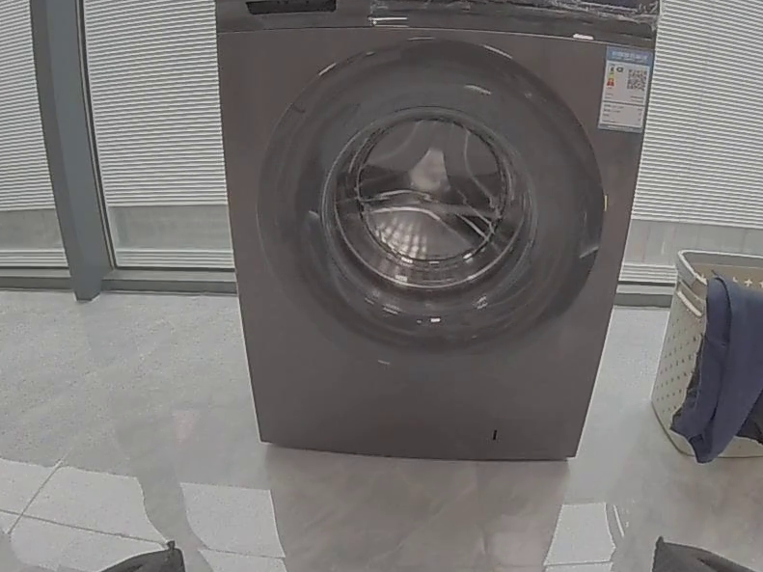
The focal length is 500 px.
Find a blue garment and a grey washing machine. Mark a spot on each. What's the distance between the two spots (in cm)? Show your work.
Blue garment: pixel (747, 321), depth ~ 70.9 cm
Grey washing machine: pixel (431, 105), depth ~ 63.4 cm
Gap across the image ~ 58.6 cm
Depth gap = 70.9 - 63.4 = 7.5 cm
Total distance = sqrt(gap across the image**2 + depth gap**2) = sqrt(58.6**2 + 7.5**2) = 59.1 cm
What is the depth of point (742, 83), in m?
1.29
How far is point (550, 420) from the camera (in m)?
0.84
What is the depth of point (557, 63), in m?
0.59
